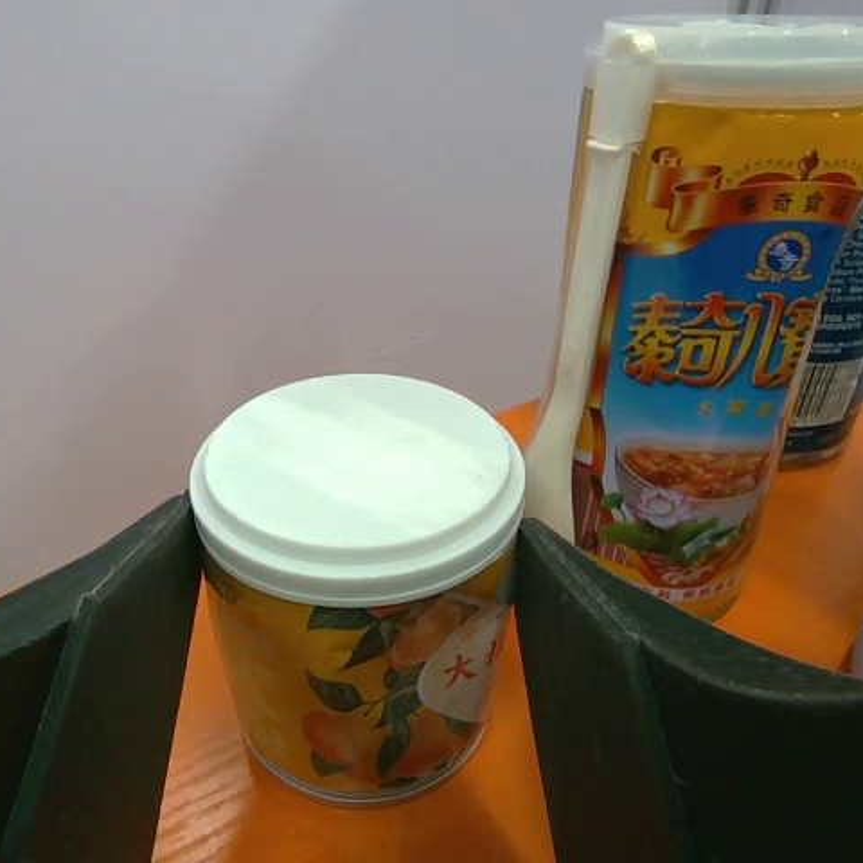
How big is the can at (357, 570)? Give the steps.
Actual span ≈ 9.2 cm
Opposite edges: (357, 376), (357, 802)
Apparent span = 802 − 376 = 426 px
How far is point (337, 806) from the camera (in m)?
0.153
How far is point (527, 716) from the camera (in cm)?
17.3
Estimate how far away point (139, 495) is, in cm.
52.5
